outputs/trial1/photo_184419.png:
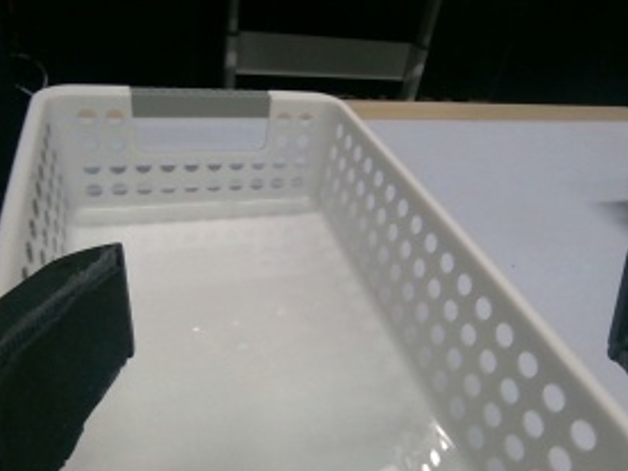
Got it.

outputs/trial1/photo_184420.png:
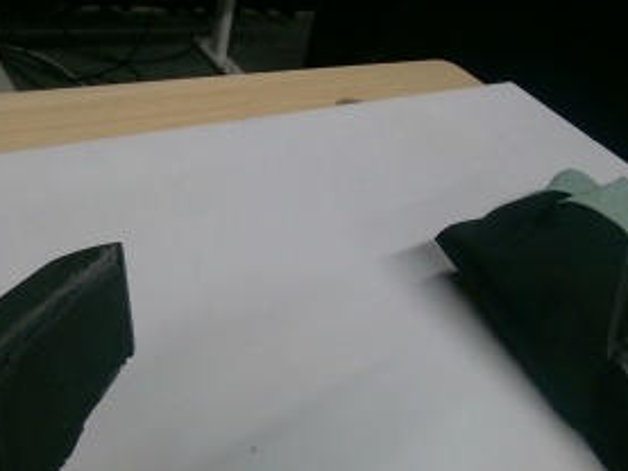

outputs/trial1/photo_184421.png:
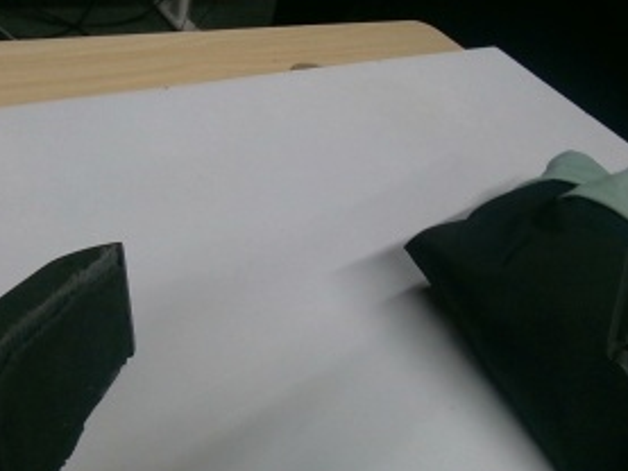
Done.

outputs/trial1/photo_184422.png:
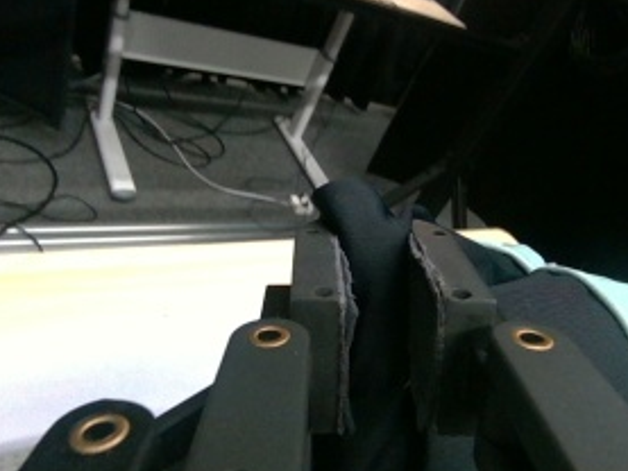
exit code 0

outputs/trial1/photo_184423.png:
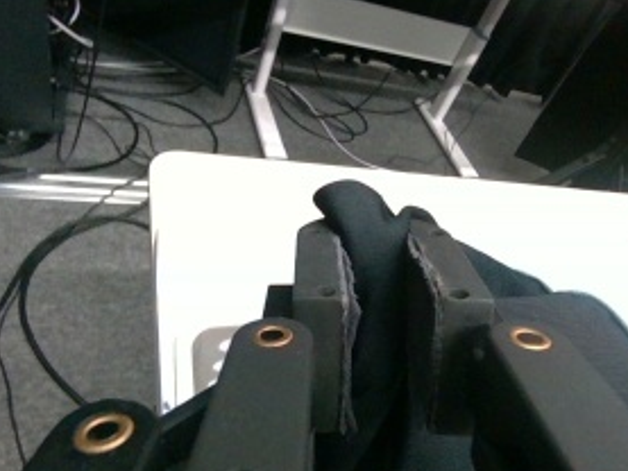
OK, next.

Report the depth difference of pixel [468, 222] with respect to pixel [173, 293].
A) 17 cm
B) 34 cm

A

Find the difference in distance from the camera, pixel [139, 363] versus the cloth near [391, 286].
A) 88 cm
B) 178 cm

A

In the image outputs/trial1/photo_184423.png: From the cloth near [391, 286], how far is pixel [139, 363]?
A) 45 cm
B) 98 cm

B

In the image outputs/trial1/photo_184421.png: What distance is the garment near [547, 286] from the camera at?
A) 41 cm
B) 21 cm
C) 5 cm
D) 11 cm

B

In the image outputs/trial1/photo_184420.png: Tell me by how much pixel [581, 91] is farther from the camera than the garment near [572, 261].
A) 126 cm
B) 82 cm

B

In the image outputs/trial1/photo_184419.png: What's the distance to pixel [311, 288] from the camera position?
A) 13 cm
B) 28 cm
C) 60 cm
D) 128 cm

B

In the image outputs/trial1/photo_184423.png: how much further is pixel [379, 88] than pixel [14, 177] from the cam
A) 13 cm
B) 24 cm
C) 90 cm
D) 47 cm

C

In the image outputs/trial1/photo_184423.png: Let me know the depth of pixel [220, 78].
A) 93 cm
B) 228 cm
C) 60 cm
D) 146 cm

D

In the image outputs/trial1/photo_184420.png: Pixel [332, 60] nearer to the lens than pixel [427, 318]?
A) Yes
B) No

B

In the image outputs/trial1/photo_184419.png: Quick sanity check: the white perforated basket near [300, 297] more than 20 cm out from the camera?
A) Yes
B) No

A

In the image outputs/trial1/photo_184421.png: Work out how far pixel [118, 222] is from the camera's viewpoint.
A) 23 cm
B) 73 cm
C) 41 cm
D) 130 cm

A

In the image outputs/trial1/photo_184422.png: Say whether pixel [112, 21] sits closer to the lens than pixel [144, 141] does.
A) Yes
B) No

A

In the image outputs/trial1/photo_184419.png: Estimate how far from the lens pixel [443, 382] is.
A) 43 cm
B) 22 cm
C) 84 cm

B

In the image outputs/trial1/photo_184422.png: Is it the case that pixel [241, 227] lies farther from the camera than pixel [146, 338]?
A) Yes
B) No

A

